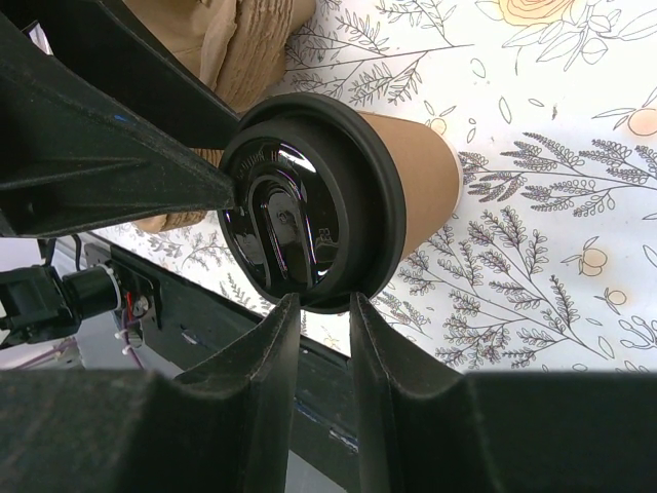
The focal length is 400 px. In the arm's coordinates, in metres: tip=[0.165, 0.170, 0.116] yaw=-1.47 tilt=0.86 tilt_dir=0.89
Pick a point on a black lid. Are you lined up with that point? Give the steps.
Black lid: at (311, 230)
Spot straight below the gripper: (329, 300)
Gap right in the image ≈ -0.005 m
Gap up in the image ≈ 0.027 m
Image right, in the arm's axes = (cos(yaw), sin(yaw)) = (cos(-1.47), sin(-1.47)) = (0.101, -0.995)
Image up, in the arm's axes = (-sin(yaw), cos(yaw)) = (0.995, 0.101)
Move = gap right · image right + gap up · image up = -0.005 · (0.101, -0.995) + 0.027 · (0.995, 0.101) = (0.026, 0.008) m
New position = tip + move = (0.165, 0.170) + (0.026, 0.008) = (0.191, 0.178) m
Distance to move = √(0.026² + 0.008²) = 0.027 m
Lined up (within 0.02 m)? 0.027 ≥ 0.02, so no
